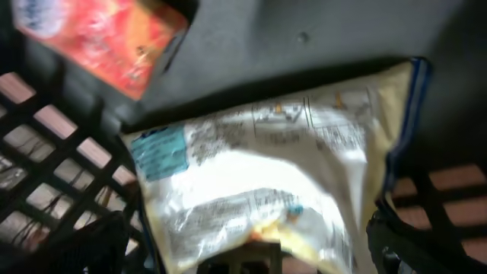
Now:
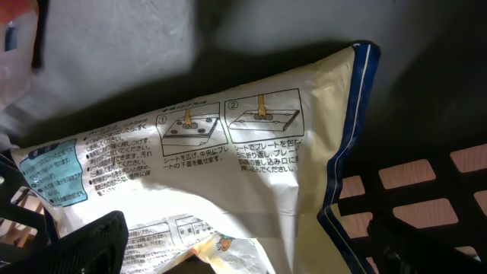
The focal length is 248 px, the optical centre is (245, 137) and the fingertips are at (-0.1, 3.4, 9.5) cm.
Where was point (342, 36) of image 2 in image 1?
[401, 51]
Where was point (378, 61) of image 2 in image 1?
[432, 73]
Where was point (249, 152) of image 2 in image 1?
[326, 134]
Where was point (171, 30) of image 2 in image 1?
[271, 44]
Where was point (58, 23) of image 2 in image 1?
[191, 37]
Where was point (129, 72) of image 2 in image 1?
[231, 75]
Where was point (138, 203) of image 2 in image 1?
[232, 172]
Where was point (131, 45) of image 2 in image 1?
[239, 54]
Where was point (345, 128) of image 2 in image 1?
[403, 124]
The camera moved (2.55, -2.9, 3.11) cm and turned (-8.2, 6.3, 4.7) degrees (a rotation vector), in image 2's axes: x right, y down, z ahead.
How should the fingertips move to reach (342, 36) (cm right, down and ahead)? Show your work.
In image 1: (401, 51)
Lens distortion: small
Corrected for the turn = (401, 51) rotated by (8.2, -6.3, -4.7) degrees = (365, 4)
Shift in y = 4 - 36 = -32 px
Pixels from centre = 4 - 137 = -133 px
Depth = (focal length * move down - pixels from centre * move ahead) / shift = (248 * (-2.9) - (-133) * 3.11) / (-32) = (-719.2 - (-413.63)) / (-32) = -305.57 / (-32) = 9.5 cm
Right of the camera = (x - centre x) * depth / focal length = (342 - 245) * 9.5 / 248 = 3.7 cm
Down from the camera = (y - centre y) * depth / focal length = (36 - 137) * 9.5 / 248 = -3.9 cm
Offset = (right, down, depth) - fingertips = (3.7, -3.9, 9.5) - (-0.1, 3.4, 9.5) = (3.8, -7.3, 0.0) cm
Would the fingertips close on that exact spot? no
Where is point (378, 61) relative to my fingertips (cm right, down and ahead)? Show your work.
In image 1: (432, 73)
Lens distortion: small
Corrected for the turn = (432, 73) rotated by (8.2, -6.3, -4.7) degrees = (393, 26)
Shift in y = 26 - 61 = -35 px
Pixels from centre = 26 - 137 = -111 px
Depth = (focal length * move down - pixels from centre * move ahead) / shift = (248 * (-2.9) - (-111) * 3.11) / (-35) = (-719.2 - (-345.21)) / (-35) = -373.99 / (-35) = 10.7 cm
Right of the camera = (x - centre x) * depth / focal length = (378 - 245) * 10.7 / 248 = 5.7 cm
Down from the camera = (y - centre y) * depth / focal length = (61 - 137) * 10.7 / 248 = -3.3 cm
Offset = (right, down, depth) - fingertips = (5.7, -3.3, 10.7) - (-0.1, 3.4, 9.5) = (5.8, -6.7, 1.2) cm
Would the fingertips close on that exact spot? no
